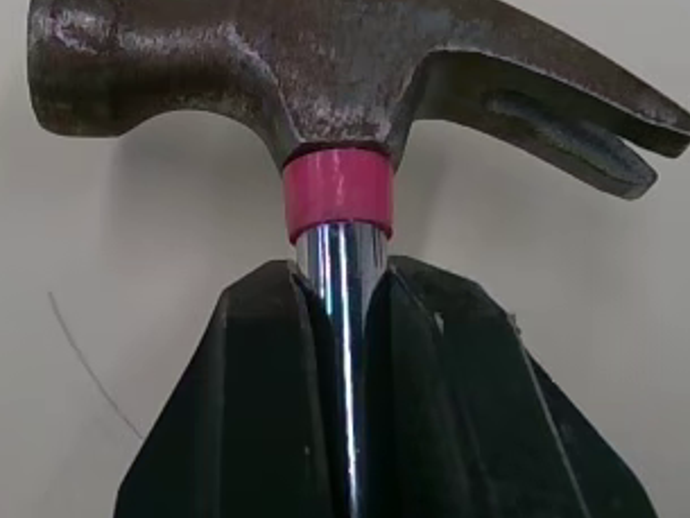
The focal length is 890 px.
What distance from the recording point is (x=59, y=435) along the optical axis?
0.371ft

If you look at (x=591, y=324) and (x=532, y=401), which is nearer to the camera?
(x=532, y=401)

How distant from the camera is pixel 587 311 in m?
0.120

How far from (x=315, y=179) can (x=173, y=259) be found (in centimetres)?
3.3

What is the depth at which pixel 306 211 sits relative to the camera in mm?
96

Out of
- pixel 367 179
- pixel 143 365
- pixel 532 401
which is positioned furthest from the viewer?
pixel 143 365

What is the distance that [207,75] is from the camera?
10.0cm

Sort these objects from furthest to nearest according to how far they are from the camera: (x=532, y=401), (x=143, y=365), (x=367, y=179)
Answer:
(x=143, y=365)
(x=367, y=179)
(x=532, y=401)

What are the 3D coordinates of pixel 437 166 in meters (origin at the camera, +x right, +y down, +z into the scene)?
(0.013, -0.013, 0.125)

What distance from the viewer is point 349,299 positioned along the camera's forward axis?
92mm

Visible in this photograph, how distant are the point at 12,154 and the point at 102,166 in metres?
0.014

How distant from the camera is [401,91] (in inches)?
3.87

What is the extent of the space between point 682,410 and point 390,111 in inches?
2.15

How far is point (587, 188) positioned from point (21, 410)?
0.267 feet

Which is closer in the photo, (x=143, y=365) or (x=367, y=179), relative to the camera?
(x=367, y=179)

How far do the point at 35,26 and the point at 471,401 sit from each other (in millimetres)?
65

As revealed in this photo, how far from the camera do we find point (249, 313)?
0.280ft

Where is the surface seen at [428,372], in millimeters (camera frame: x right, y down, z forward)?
(7, 9, 75)

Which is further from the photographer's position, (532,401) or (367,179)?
(367,179)

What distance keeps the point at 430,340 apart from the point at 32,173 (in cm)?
7.3

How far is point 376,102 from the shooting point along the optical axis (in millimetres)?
98

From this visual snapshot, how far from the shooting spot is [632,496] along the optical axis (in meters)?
0.068

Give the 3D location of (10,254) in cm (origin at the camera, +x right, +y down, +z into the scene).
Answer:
(-4.7, -0.1, 12.1)
